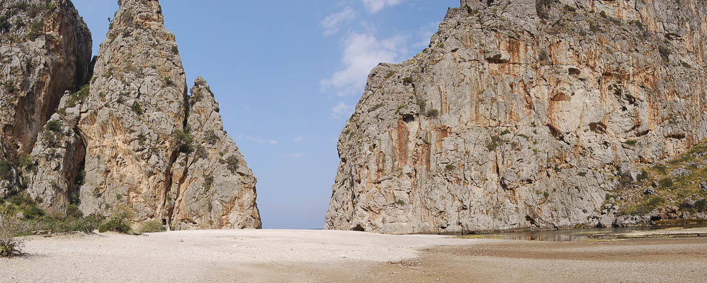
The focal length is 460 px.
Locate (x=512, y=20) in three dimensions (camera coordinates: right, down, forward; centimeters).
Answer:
(2095, -1588, 6094)

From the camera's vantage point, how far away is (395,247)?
2788 centimetres

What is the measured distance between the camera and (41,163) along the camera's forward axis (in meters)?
47.3

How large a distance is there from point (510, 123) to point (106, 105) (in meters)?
47.2

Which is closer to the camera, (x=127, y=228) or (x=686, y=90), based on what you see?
(x=127, y=228)

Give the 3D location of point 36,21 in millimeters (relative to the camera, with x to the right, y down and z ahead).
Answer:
(-35778, -13579, 52406)

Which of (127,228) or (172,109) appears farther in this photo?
(172,109)

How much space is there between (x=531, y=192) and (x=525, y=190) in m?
0.71

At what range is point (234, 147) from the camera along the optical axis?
56094mm

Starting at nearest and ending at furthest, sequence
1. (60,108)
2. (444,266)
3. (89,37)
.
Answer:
(444,266) < (60,108) < (89,37)

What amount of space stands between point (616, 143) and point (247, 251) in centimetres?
5082

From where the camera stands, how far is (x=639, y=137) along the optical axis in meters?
56.2

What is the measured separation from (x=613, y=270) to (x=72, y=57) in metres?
62.3

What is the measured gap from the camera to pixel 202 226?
168 ft

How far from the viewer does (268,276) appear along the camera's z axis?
13.8 m

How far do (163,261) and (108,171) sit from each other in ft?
135

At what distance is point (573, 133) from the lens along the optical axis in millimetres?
55594

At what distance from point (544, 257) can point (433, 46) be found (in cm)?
4716

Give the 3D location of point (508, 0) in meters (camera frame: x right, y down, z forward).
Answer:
(21.57, -19.57, 64.31)

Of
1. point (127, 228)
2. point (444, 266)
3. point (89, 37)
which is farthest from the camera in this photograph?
point (89, 37)

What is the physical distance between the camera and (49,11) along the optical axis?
176 feet

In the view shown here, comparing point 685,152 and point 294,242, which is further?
point 685,152

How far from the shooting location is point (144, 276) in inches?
477
